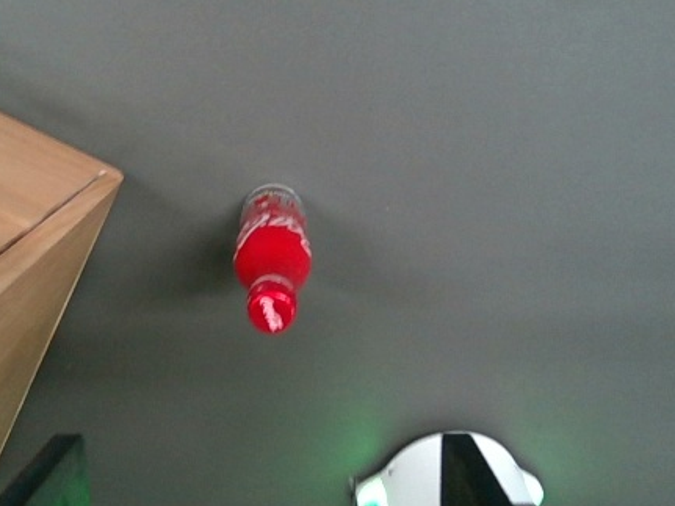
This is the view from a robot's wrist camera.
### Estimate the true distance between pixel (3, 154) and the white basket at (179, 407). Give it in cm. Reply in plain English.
There isn't a white basket in this view.

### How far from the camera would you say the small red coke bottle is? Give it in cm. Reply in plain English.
The small red coke bottle sits 37.2 centimetres from the camera.

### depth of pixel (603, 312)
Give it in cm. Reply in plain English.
From the lens, pixel (603, 312) is about 57.5 centimetres away.

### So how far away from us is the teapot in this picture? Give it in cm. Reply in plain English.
No teapot in view, so I can't say.

